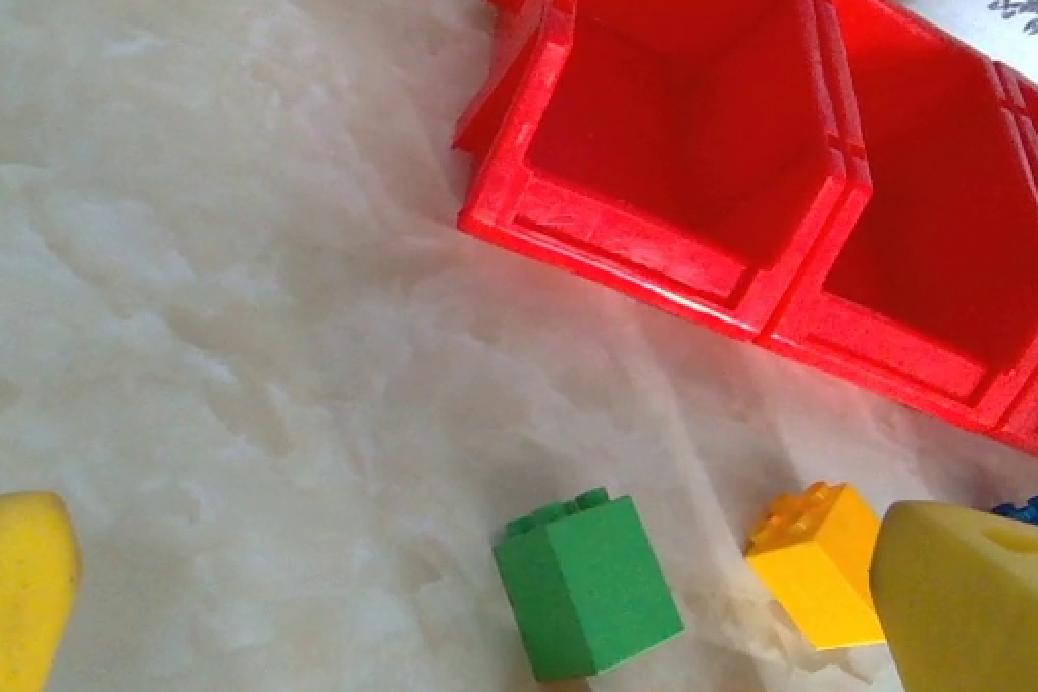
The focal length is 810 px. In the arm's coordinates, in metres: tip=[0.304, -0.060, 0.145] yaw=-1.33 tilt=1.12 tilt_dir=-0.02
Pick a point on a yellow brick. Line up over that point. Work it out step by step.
Yellow brick: pixel (814, 539)
Spot straight below the gripper: (212, 665)
Offset right in the image: about 0.173 m
Offset up in the image: about 0.042 m
Image right, in the arm's axes = (cos(yaw), sin(yaw)) = (cos(-1.33), sin(-1.33)) = (0.238, -0.971)
Image up, in the arm's axes = (-sin(yaw), cos(yaw)) = (0.971, 0.238)
Move = offset right * image right + offset up * image up = 0.173 * (0.238, -0.971) + 0.042 * (0.971, 0.238) = (0.082, -0.158) m
New position = tip + move = (0.304, -0.060) + (0.082, -0.158) = (0.386, -0.218) m
Distance to move = sqrt(0.082^2 + (-0.158)^2) = 0.178 m
Lined up before moving (within 0.02 m)? 0.178 >= 0.02, so no
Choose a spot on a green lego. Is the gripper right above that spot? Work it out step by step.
Green lego: pixel (588, 590)
Spot straight below the gripper: (212, 665)
Offset right in the image: about 0.086 m
Offset up in the image: about 0.020 m
Image right, in the arm's axes = (cos(yaw), sin(yaw)) = (cos(-1.33), sin(-1.33)) = (0.238, -0.971)
Image up, in the arm's axes = (-sin(yaw), cos(yaw)) = (0.971, 0.238)
Move = offset right * image right + offset up * image up = 0.086 * (0.238, -0.971) + 0.020 * (0.971, 0.238) = (0.040, -0.079) m
New position = tip + move = (0.304, -0.060) + (0.040, -0.079) = (0.344, -0.139) m
Distance to move = sqrt(0.040^2 + (-0.079)^2) = 0.089 m
Lined up (within 0.02 m)? 0.089 >= 0.02, so no
